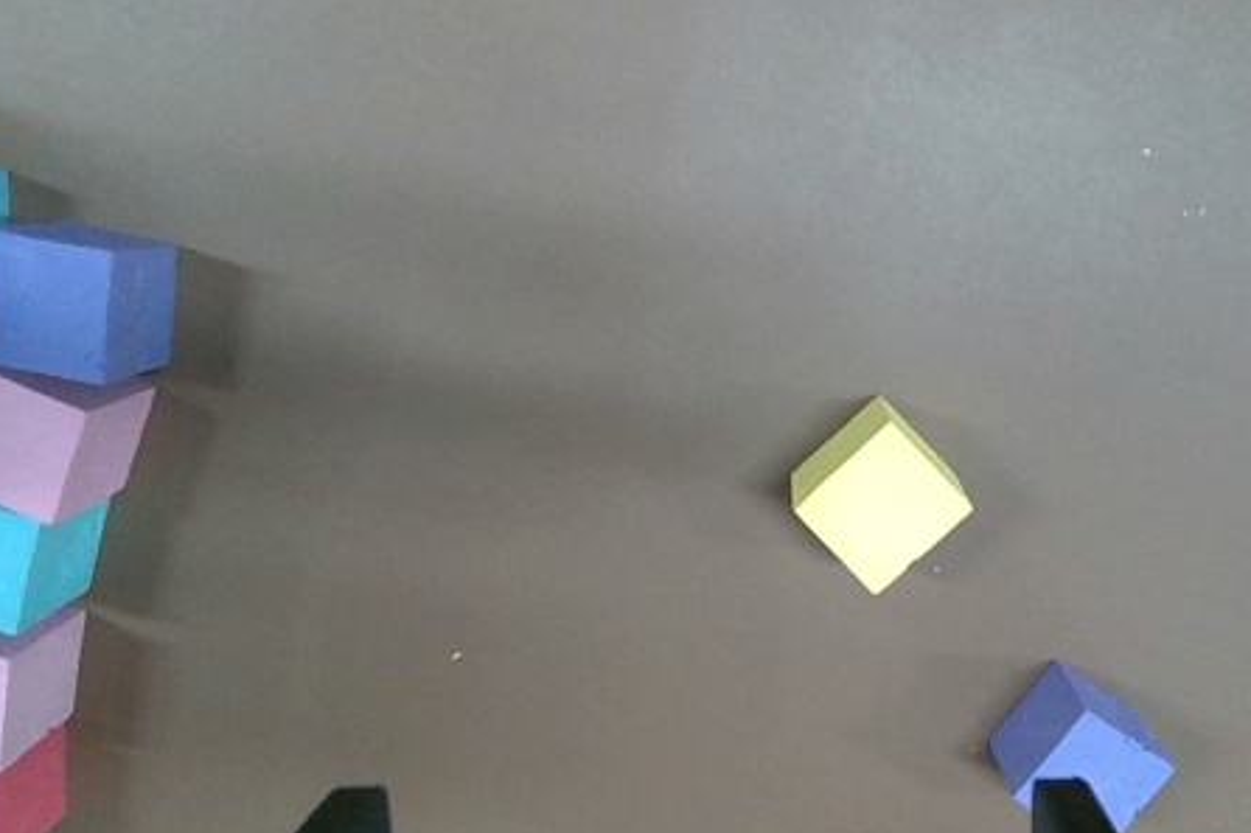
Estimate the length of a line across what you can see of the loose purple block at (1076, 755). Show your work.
Physical size ≈ 7.9 cm
Endpoints: (1017, 705), (1141, 811)
Apparent size = √((1141 − 1017)² + (811 − 705)²) = 163 px
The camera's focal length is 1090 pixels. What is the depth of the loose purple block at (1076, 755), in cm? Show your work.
Distance from the camera = focal length × physical size ÷ apparent size = 1090 × 7.9 ÷ 163 = 52.8 cm
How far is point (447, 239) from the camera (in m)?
0.53
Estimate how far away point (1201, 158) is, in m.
0.53
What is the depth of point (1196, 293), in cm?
54.4
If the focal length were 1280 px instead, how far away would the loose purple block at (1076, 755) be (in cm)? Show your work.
Distance from the camera = focal length × physical size ÷ apparent size = 1280 × 7.9 ÷ 163 = 62.0 cm
